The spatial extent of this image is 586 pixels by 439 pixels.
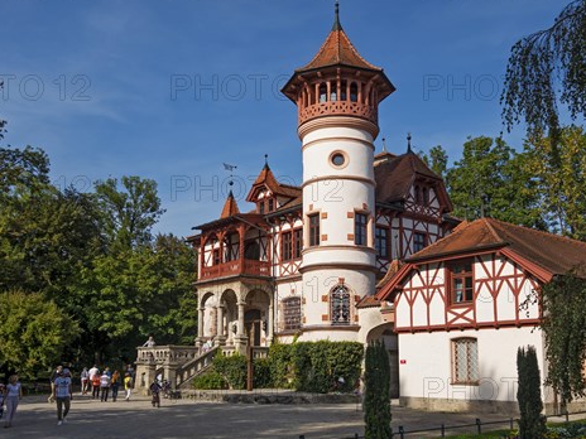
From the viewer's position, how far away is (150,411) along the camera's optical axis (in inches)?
929

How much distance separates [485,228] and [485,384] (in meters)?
5.65

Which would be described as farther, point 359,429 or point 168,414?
point 168,414

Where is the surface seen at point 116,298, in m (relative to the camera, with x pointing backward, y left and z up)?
(-43.89, 11.42, -5.12)

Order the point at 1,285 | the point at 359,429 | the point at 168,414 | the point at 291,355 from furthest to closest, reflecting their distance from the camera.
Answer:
the point at 1,285
the point at 291,355
the point at 168,414
the point at 359,429

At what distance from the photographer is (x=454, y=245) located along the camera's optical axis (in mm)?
25571

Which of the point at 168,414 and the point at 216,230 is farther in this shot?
the point at 216,230

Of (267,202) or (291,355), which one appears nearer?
(291,355)

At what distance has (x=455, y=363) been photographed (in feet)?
81.1

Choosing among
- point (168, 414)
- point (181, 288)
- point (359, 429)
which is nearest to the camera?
point (359, 429)

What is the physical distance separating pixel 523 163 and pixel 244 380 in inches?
870

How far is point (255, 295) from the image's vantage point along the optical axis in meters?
39.0

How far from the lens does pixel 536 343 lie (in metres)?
22.3

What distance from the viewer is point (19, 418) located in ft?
72.4

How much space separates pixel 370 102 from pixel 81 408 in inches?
781

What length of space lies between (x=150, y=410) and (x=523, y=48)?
19172 mm

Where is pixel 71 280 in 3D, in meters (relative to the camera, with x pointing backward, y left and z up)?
(-43.29, 14.16, -3.91)

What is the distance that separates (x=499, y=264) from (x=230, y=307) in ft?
69.0

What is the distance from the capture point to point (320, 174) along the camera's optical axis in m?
33.8

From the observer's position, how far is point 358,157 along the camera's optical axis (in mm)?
33728

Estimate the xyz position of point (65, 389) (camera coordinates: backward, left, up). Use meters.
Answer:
(-19.88, 6.71, -5.00)

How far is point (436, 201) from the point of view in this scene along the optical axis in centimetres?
3947

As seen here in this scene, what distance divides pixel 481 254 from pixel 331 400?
8622 millimetres
